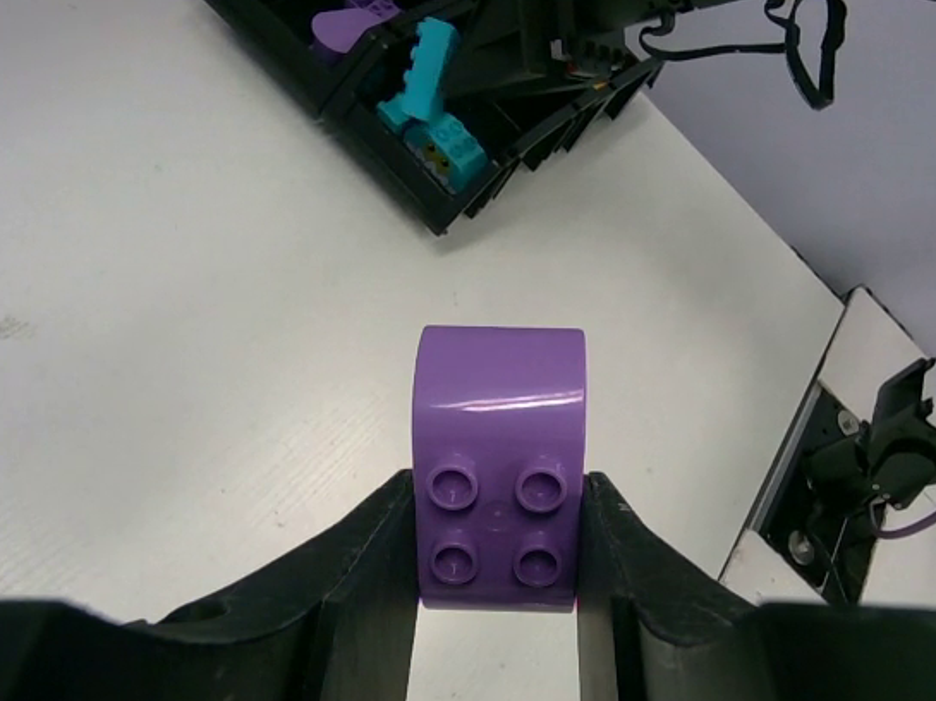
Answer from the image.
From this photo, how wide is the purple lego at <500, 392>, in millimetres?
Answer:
30
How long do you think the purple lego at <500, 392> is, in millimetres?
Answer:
53
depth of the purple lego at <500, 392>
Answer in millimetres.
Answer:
119
